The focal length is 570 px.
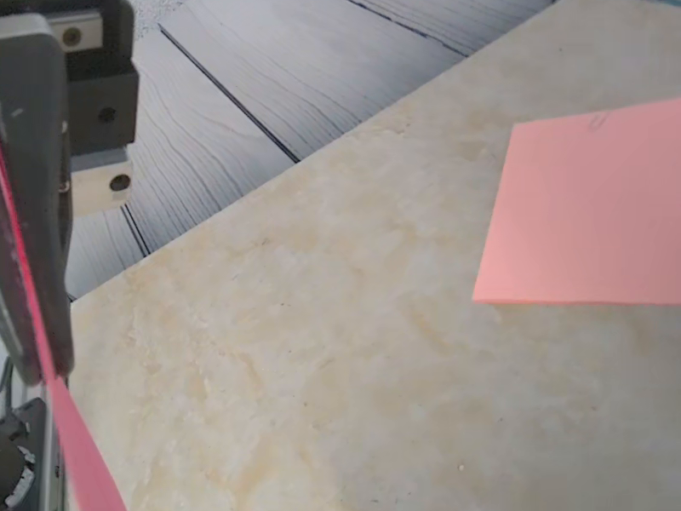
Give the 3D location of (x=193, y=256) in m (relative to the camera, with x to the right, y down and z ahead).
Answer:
(-0.169, 0.003, 0.645)

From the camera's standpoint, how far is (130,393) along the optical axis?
20.72 inches

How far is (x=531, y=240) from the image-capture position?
501 millimetres

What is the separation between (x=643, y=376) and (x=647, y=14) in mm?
378

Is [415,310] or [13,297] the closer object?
[13,297]

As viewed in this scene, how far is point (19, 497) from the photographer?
45.9 cm

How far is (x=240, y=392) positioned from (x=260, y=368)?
2.6 cm

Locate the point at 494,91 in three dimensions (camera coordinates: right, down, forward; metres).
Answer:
(0.138, -0.153, 0.652)

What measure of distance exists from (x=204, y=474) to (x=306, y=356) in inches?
4.77

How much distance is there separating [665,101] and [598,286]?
187mm

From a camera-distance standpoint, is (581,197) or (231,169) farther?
(231,169)

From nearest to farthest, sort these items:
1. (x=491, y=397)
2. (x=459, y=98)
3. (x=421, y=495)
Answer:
(x=421, y=495)
(x=491, y=397)
(x=459, y=98)

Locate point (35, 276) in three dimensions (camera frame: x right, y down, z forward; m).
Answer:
(-0.065, 0.005, 0.110)

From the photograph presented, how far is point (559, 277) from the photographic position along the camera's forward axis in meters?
0.470

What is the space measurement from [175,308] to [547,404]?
342mm

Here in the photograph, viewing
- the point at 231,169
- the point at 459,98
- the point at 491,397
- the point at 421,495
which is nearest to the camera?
the point at 421,495

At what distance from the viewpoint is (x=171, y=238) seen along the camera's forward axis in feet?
2.419

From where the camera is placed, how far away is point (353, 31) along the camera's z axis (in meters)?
0.702

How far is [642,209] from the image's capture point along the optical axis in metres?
0.490

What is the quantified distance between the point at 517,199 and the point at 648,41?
0.657 ft

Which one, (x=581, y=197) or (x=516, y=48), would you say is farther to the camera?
(x=516, y=48)

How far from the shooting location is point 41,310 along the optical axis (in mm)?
110

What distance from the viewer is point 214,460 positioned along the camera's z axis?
17.58 inches
